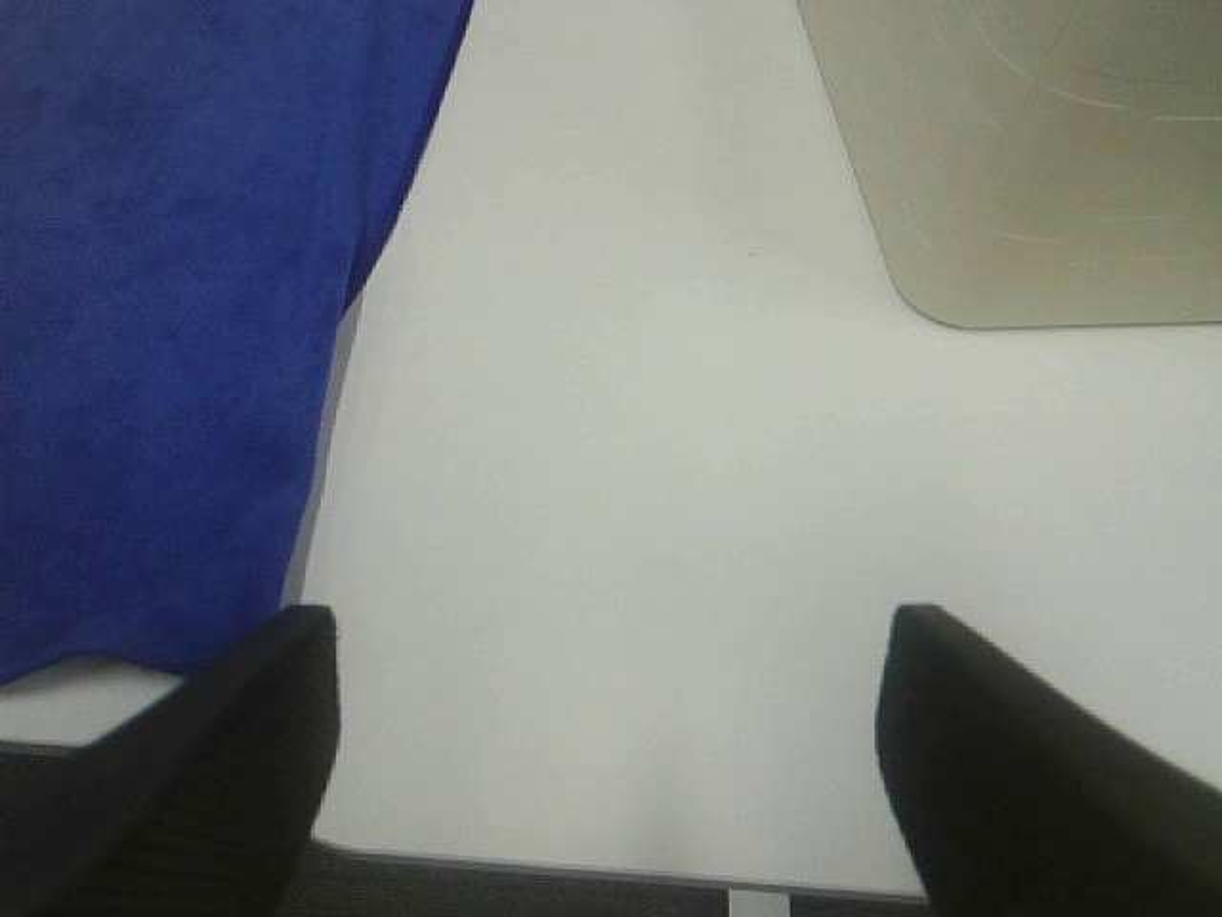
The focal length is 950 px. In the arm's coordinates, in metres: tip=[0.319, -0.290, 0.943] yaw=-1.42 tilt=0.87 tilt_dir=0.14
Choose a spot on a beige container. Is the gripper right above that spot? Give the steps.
Beige container: pixel (1032, 155)
Spot straight below the gripper: (582, 844)
Offset right in the image ~ 0.162 m
Offset up in the image ~ 0.225 m
Image right, in the arm's axes = (cos(yaw), sin(yaw)) = (cos(-1.42), sin(-1.42)) = (0.150, -0.989)
Image up, in the arm's axes = (-sin(yaw), cos(yaw)) = (0.989, 0.150)
Move = offset right * image right + offset up * image up = 0.162 * (0.150, -0.989) + 0.225 * (0.989, 0.150) = (0.247, -0.126) m
Target = tip + move = (0.319, -0.290) + (0.247, -0.126) = (0.566, -0.416) m
Length of the move = sqrt(0.247**2 + (-0.126)**2) = 0.277 m
Lined up (within 0.02 m)? 0.277 >= 0.02, so no
